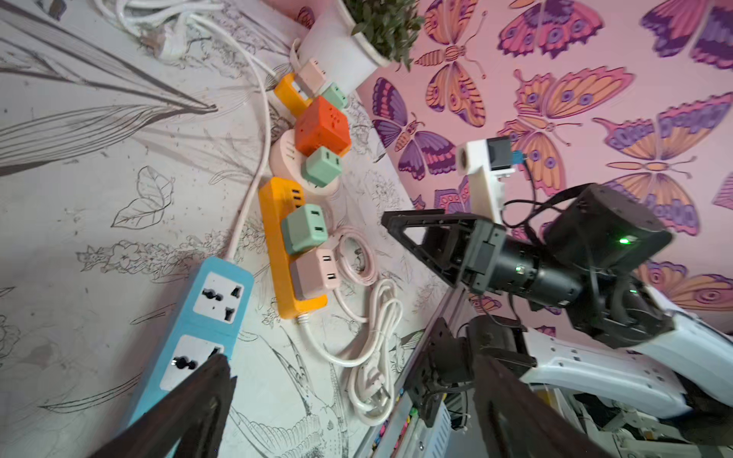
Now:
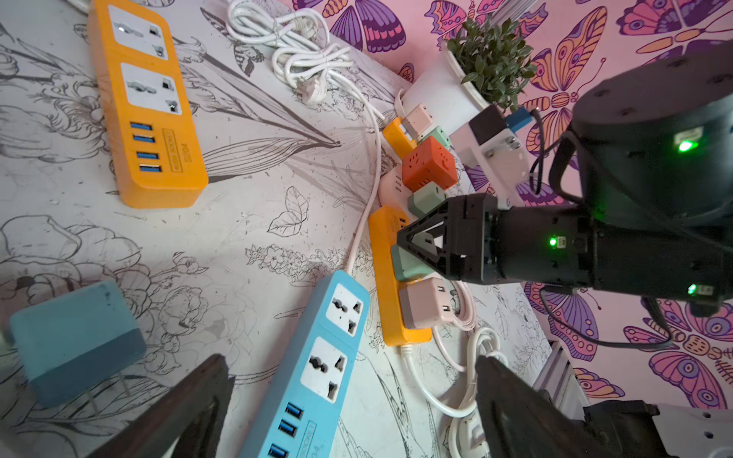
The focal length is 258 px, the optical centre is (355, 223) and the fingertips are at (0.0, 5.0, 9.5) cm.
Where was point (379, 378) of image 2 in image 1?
[275, 351]
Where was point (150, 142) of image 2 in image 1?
out of view
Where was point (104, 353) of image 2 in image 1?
out of view
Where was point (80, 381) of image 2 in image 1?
out of view
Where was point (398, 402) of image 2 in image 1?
[297, 368]
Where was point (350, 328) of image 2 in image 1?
[228, 316]
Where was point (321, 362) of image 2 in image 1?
[189, 360]
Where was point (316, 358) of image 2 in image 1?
[182, 357]
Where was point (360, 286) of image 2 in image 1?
[241, 269]
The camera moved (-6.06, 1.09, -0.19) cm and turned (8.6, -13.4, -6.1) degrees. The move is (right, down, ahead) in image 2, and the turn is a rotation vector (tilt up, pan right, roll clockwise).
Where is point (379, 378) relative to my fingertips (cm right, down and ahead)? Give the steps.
Match in image 1: (275, 351)
Lens distortion: small
With the camera's turn undone = (275, 351) rotated by (-8.6, 13.4, 6.1) degrees = (318, 388)
Disparity in x = 318 - 379 = -61 px
Pixels from centre = 318 - 355 = -37 px
Depth = (focal length * move right - pixels from centre * move ahead) / disparity = (258 * (-6.06) - (-37) * (-0.19)) / (-61) = (-1563.48 - 7.03) / (-61) = -1570.51 / (-61) = 25.7 cm
Right of the camera ≈ 2.5 cm
Down from the camera ≈ 14.5 cm
From the fingertips = (right, down, depth) - fingertips = (2.5, 14.5, 25.7) - (0.0, 5.0, 9.5) = (2.5, 9.5, 16.2) cm
Between the fingers? no
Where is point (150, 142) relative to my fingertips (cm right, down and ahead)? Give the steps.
Match in image 1: out of view, so can't triangulate
Depth ≈ 18.0 cm
Right of the camera ≈ -14.3 cm
Down from the camera ≈ -5.4 cm
From the fingertips = (right, down, depth) - fingertips = (-14.3, -5.4, 18.0) - (0.0, 5.0, 9.5) = (-14.3, -10.4, 8.5) cm
Between the fingers? no
